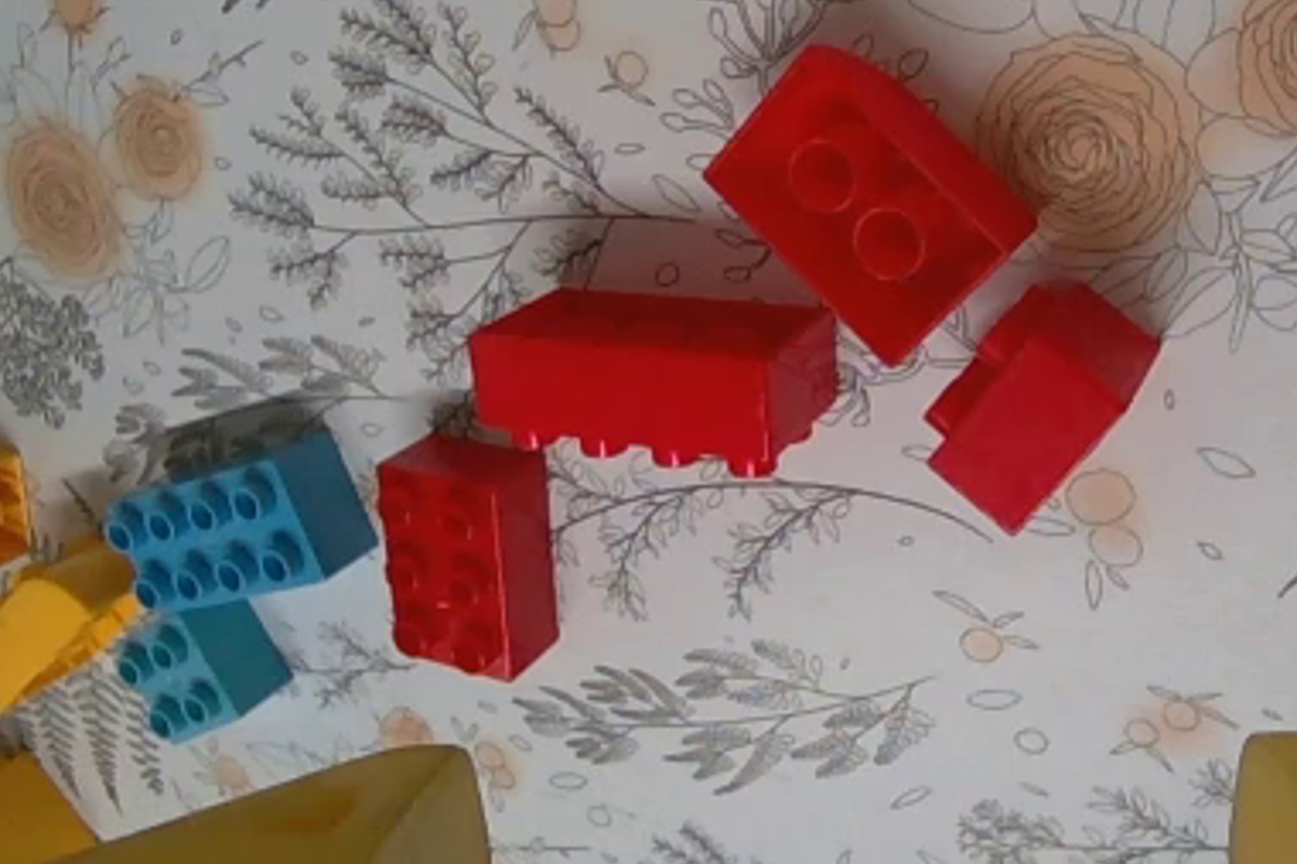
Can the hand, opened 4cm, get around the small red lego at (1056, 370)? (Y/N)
Y

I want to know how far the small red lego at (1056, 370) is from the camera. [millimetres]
Close to 210mm.

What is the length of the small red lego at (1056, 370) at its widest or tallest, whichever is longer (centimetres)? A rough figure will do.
It measures roughly 4cm.

